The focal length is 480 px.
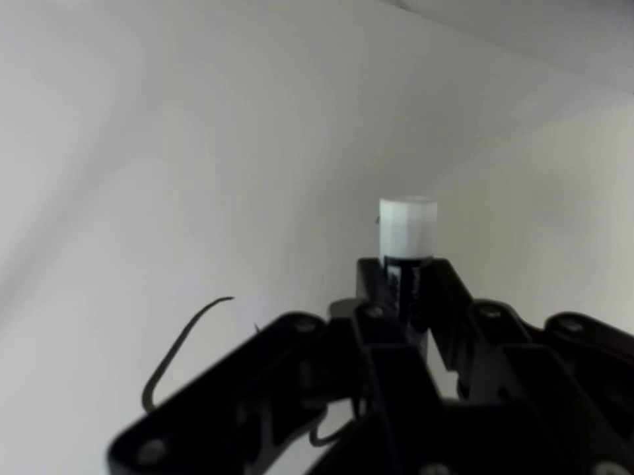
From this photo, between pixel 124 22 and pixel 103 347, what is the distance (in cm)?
22.3

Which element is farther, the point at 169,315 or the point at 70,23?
the point at 70,23

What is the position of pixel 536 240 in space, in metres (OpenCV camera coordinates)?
(0.139, 0.002, 0.308)

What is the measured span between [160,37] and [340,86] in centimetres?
13.0

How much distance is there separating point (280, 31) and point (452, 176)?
17.3 centimetres

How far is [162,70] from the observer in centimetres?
31.8

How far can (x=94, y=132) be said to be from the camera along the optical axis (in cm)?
27.8

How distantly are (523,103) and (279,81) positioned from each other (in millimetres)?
196

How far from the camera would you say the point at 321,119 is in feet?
1.07

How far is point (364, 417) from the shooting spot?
0.09 metres

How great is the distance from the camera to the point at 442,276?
5.91 inches

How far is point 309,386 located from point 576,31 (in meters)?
0.54

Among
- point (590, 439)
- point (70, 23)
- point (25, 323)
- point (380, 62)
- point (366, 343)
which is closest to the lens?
point (590, 439)

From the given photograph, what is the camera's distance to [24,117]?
0.897ft

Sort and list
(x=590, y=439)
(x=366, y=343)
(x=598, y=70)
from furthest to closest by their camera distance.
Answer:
(x=598, y=70)
(x=366, y=343)
(x=590, y=439)

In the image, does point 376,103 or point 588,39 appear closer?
point 376,103

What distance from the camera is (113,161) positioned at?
10.77 inches

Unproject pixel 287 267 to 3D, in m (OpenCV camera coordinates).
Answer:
(-0.017, 0.017, 0.280)

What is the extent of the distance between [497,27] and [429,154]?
9.83 inches

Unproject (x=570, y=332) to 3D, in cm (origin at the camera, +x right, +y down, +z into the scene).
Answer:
(6.1, 2.3, 11.6)

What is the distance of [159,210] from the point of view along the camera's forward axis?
27.5 centimetres

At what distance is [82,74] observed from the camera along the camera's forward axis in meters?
0.30

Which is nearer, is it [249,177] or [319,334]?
[319,334]
